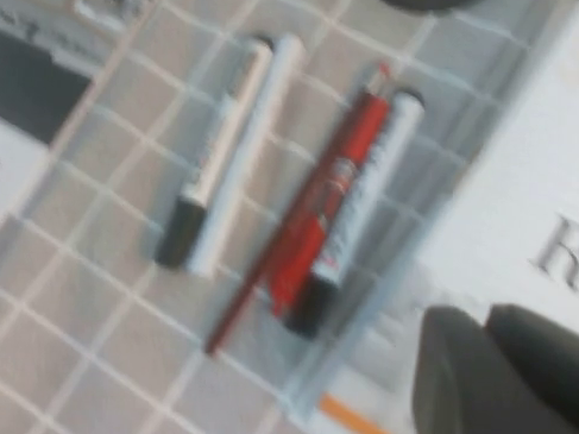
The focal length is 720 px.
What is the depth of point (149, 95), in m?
0.412
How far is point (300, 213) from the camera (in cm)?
37.5
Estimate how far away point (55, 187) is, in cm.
40.2
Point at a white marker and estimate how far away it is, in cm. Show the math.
Pixel: (196, 195)
Edges: (167, 267), (263, 40)
Apparent size = sqrt((263 - 167)^2 + (267 - 40)^2) = 246 px
Actual size: about 13.8 cm
Distance from the camera = focal length * actual size / apparent size = 720 * 13.8 / 246 = 40.4 cm
